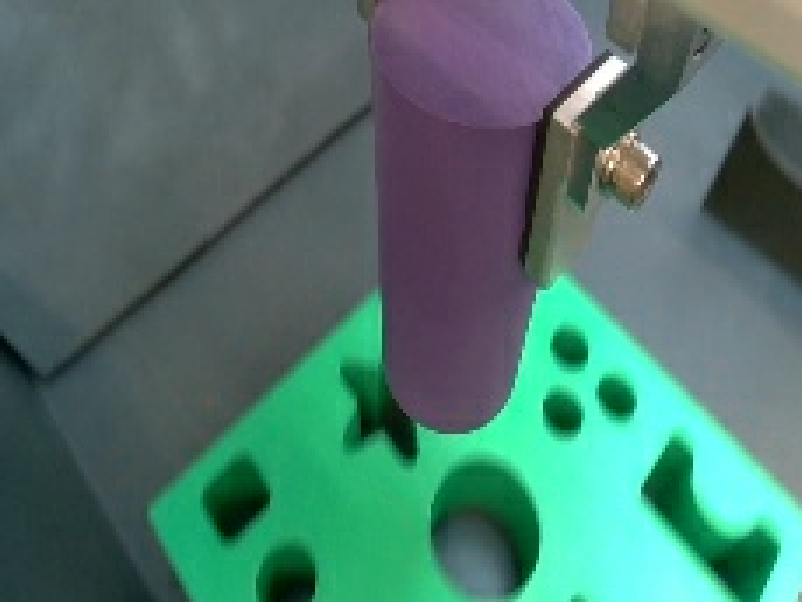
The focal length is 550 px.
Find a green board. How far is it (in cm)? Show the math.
Pixel: (660, 572)
Endpoints: (155, 504), (796, 504)
Size in the image = 796 - 155 = 641 px
Actual size: about 31.3 cm
Distance = focal length * actual size / size in the image = 550 * 31.3 / 641 = 26.9 cm
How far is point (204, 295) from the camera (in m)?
0.367
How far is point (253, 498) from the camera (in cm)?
28.7
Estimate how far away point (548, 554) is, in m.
0.255
